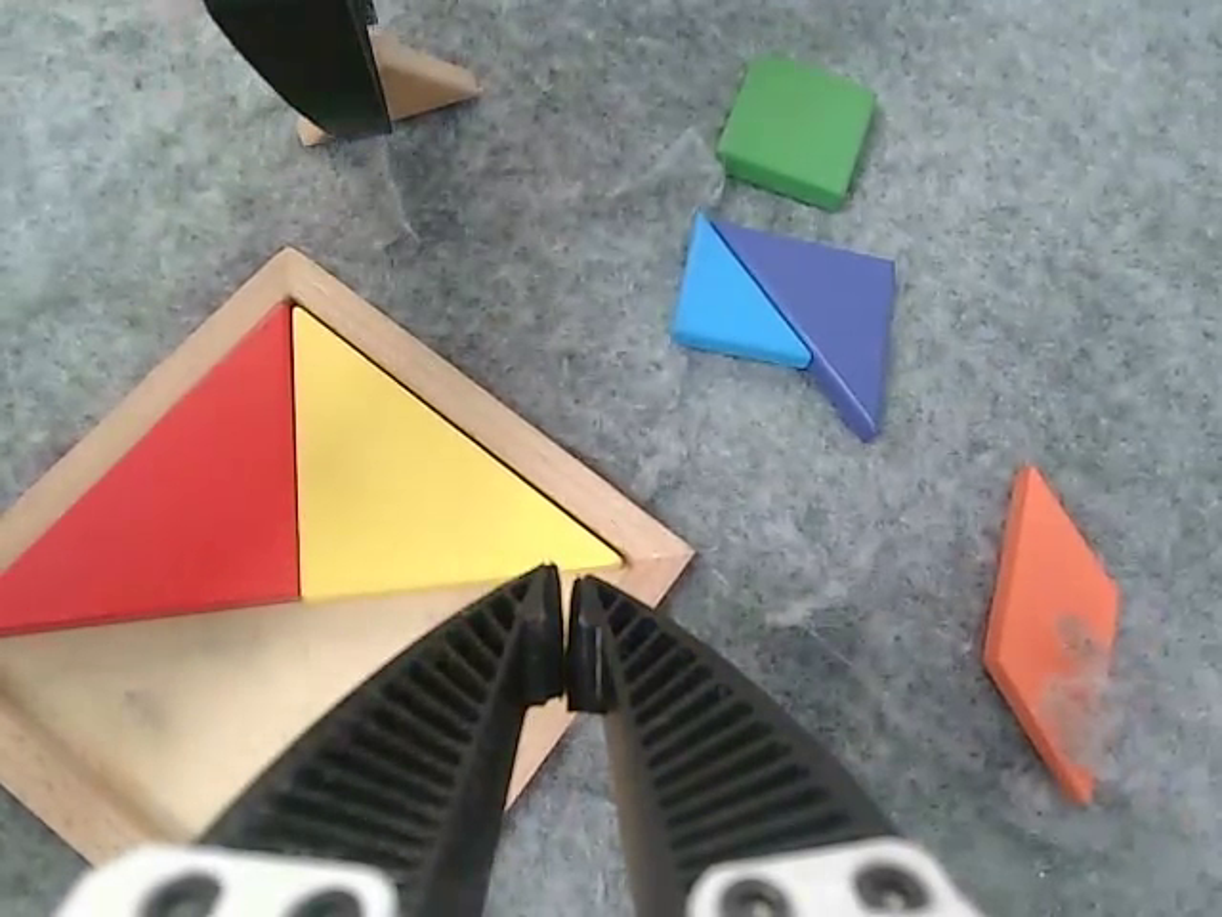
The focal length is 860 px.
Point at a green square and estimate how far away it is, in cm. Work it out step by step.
Pixel: (800, 128)
Edges: (733, 108), (859, 152)
Apparent size = √((859 − 733)² + (152 − 108)²) = 133 px
Actual size ≈ 3.6 cm
Depth = focal length × actual size ÷ apparent size = 860 × 3.6 ÷ 133 = 23.3 cm
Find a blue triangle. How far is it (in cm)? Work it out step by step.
Pixel: (736, 308)
Edges: (682, 343), (757, 286)
Apparent size = √((757 − 682)² + (343 − 286)²) = 94 px
Actual size ≈ 2.4 cm
Depth = focal length × actual size ÷ apparent size = 860 × 2.4 ÷ 94 = 22.0 cm
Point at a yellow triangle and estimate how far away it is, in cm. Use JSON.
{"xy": [411, 469], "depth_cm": 19.6}
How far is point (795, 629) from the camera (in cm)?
20.1
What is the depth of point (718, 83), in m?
0.243
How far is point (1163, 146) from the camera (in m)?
0.252
